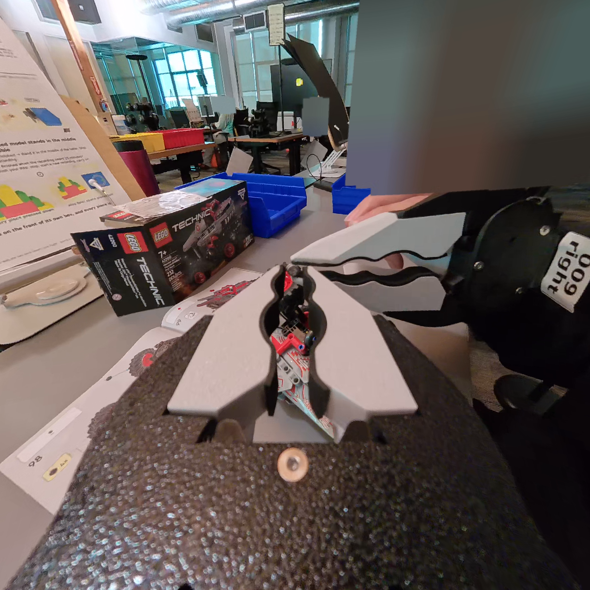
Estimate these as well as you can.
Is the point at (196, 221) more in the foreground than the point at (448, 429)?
No.
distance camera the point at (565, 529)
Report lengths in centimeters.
18.6 centimetres.
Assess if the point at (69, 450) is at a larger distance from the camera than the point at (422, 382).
Yes.
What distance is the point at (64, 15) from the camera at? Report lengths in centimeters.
428.0 centimetres.
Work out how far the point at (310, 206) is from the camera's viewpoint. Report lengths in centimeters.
81.7 centimetres.
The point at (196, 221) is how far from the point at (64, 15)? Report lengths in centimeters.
718.9 centimetres.
